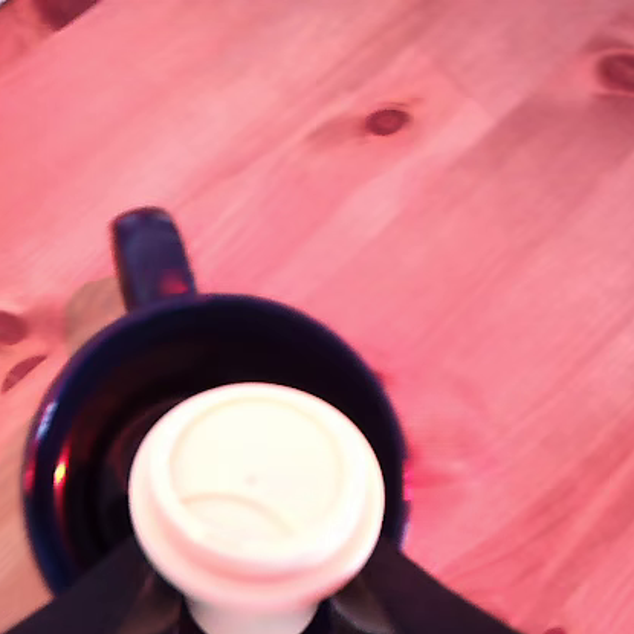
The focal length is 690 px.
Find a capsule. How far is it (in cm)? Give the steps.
Pixel: (258, 492)
Endpoints: (163, 577), (356, 428)
Size in pixels = sqrt((356 - 163)**2 + (577 - 428)**2) = 244 px
Physical size ~ 3.4 cm
Distance from the camera = focal length * physical size / size in pixels = 690 * 3.4 / 244 = 9.6 cm
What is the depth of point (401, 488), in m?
0.151
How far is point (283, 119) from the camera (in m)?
0.268
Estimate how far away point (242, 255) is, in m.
0.256
